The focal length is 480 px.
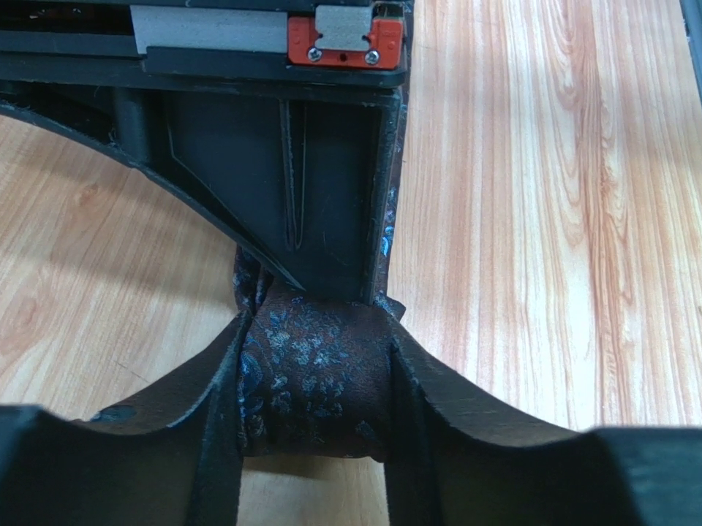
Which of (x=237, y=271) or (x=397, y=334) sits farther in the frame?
(x=237, y=271)

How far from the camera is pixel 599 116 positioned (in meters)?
0.236

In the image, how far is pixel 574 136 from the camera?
0.742 ft

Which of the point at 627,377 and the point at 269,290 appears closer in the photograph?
the point at 269,290

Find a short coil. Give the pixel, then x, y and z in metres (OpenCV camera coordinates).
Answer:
[316,379], at (-0.008, 0.028, 0.114)

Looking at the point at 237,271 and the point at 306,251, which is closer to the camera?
the point at 306,251

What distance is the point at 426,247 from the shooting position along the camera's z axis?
0.183 meters

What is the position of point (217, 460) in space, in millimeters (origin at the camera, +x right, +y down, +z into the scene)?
(-23, 34, 80)

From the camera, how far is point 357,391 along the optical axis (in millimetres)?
113

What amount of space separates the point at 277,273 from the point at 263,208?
19mm

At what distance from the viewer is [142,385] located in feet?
0.456

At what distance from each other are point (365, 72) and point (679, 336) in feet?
0.577

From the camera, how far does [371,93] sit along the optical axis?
0.089 metres

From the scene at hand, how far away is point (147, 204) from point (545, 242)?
154 millimetres

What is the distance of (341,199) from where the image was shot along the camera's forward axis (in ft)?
0.383

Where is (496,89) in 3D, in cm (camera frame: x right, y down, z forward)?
(6.8, -8.2, 22.8)

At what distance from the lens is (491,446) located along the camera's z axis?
0.047 metres

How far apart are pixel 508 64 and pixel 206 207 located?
7.22 inches
